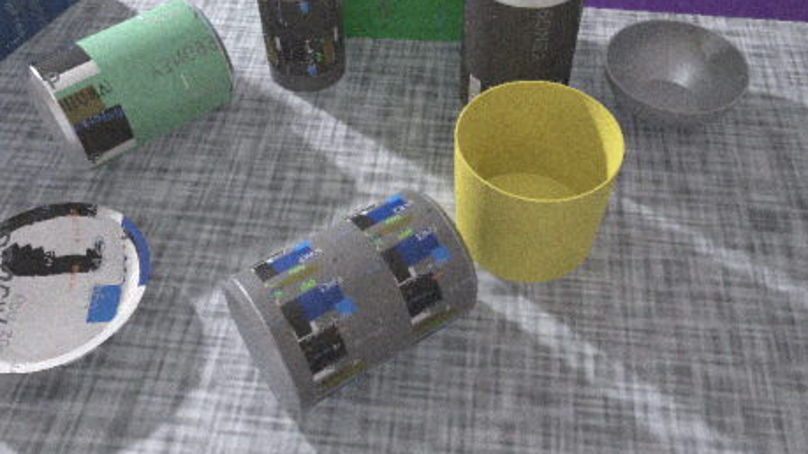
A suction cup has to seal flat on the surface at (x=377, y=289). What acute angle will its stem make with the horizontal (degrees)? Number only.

55

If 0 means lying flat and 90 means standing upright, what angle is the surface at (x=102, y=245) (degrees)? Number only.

48

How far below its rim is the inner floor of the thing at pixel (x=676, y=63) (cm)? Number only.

3.4

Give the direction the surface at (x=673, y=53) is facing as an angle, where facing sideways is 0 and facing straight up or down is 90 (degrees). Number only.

40

